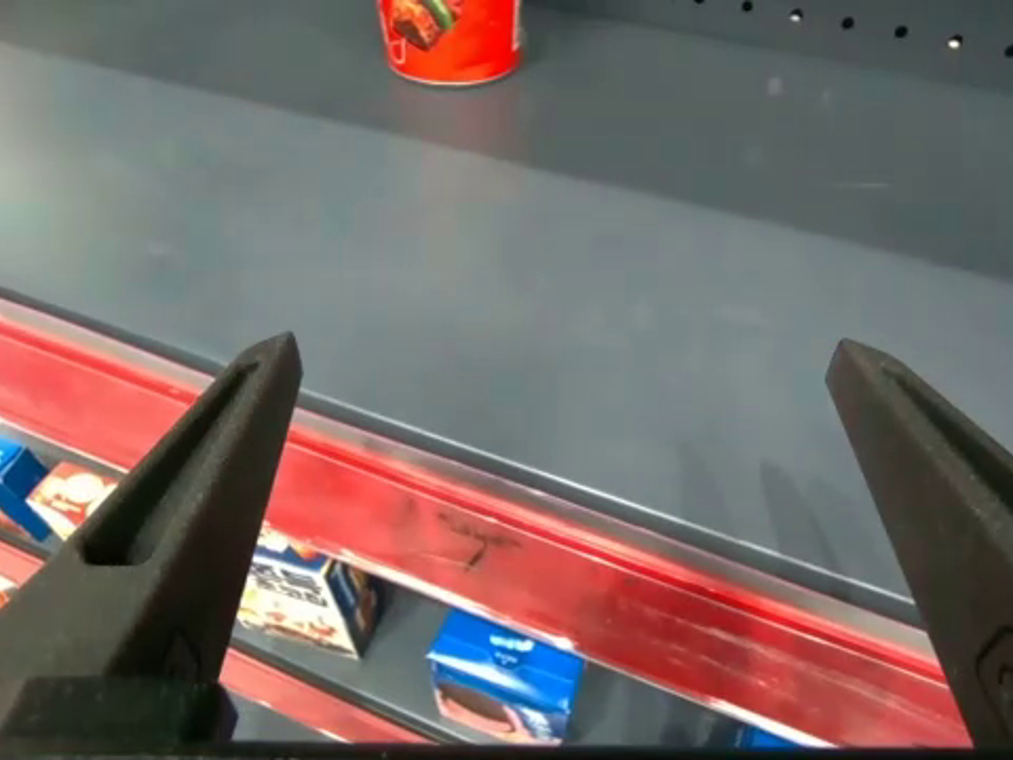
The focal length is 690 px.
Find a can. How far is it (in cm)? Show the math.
Pixel: (450, 39)
Opposite edges: (385, 43), (520, 43)
Apparent size = 520 − 385 = 135 px
True size ≈ 6.0 cm
Depth = focal length × true size / apparent size = 690 × 6.0 / 135 = 30.7 cm
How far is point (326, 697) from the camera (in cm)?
50.6
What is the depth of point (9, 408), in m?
0.23
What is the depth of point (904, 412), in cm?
10.1
